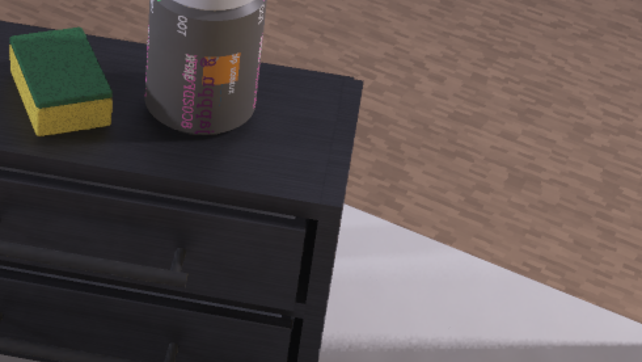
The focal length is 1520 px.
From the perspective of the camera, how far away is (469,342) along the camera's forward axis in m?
1.49

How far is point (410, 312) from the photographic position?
1507 millimetres

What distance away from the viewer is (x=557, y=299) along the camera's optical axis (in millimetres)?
1547

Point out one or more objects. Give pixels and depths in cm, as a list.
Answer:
- sponge (60, 81): 113.6 cm
- jar (205, 36): 109.3 cm

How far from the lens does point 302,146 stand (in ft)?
3.81

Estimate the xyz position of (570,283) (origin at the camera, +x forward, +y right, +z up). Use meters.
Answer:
(2.777, 0.449, -0.185)

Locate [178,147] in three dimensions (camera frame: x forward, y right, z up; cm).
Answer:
(114.4, -10.8, 2.5)

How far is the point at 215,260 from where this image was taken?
1145 mm

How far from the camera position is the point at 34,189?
1.12m

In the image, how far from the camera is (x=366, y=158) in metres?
2.99

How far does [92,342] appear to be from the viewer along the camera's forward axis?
121.8 centimetres
